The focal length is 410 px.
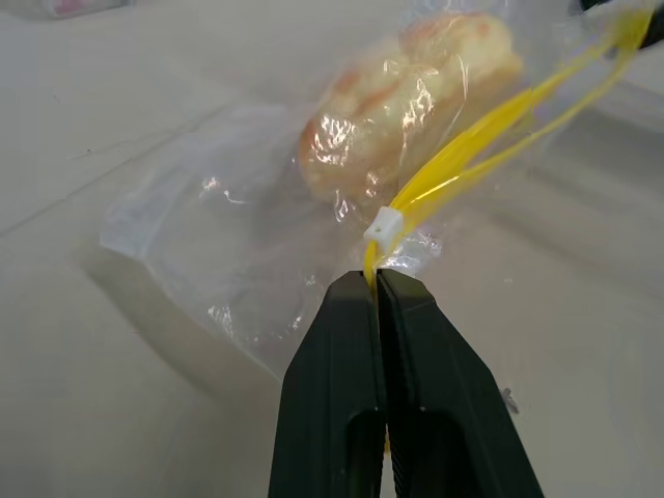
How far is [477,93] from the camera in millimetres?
148

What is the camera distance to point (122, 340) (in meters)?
0.141

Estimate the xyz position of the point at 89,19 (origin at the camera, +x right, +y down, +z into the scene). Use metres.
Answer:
(-0.183, -0.182, 0.306)

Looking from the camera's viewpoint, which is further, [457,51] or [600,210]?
[600,210]

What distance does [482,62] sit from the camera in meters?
0.148

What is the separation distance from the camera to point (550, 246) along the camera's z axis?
0.186 meters

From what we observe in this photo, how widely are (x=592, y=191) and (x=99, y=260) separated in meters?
0.236

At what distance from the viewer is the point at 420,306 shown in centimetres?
7.6

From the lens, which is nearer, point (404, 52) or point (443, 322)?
point (443, 322)

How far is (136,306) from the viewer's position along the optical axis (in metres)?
0.149

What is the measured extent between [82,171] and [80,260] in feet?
0.198

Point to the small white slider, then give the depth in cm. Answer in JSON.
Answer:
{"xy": [383, 225], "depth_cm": 10.0}

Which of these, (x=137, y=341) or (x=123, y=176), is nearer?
(x=137, y=341)

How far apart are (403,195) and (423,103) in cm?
4.7

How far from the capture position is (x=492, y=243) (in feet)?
0.595

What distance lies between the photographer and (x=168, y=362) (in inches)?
5.39

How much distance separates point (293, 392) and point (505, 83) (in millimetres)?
144

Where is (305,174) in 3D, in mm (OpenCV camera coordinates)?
(-9, -29, 146)
